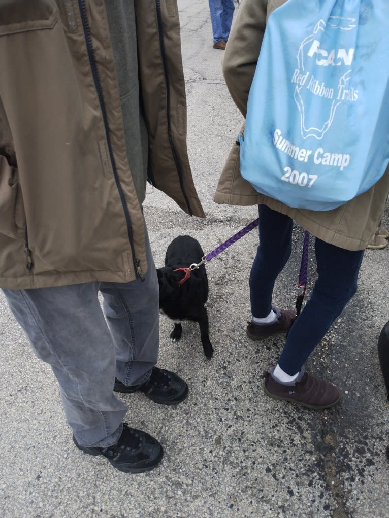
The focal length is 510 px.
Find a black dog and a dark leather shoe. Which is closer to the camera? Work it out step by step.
Black dog: pixel (185, 291), depth ~ 182.5 cm
Dark leather shoe: pixel (130, 450), depth ~ 157.7 cm
Compare the depths: 157.7 < 182.5
Closer to the camera: dark leather shoe
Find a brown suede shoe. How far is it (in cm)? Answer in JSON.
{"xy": [303, 391], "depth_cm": 170.7}
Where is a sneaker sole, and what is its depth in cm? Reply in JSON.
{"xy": [121, 466], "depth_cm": 157.7}
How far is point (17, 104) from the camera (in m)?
1.001
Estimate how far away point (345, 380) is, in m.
1.812
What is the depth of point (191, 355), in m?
1.943
